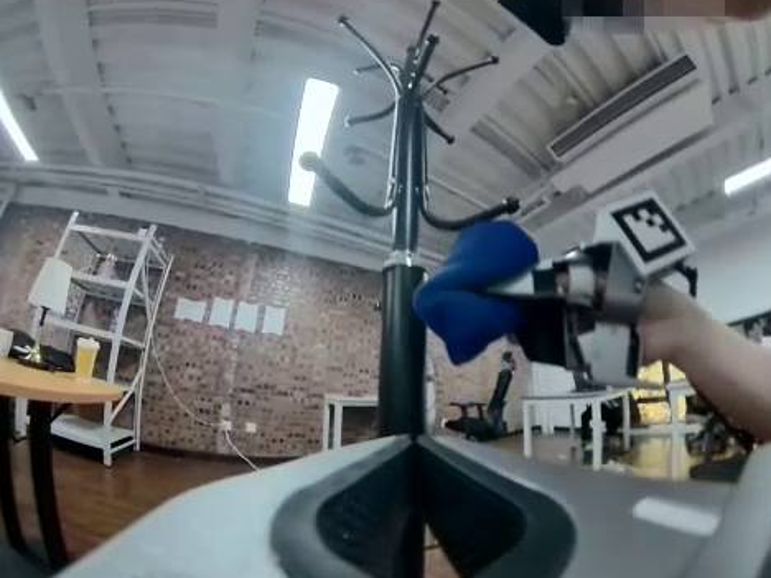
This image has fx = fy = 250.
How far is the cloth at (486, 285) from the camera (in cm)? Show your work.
Real size ~ 11.0 cm
Edges: (445, 343), (525, 232)
Size in pixels = sqrt((525 - 445)**2 + (343 - 232)**2) = 137 px
Depth = focal length * real size / size in pixels = 250 * 11.0 / 137 = 20.1 cm
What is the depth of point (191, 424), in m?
1.652
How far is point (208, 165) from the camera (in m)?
1.882
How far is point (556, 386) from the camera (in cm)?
343.3
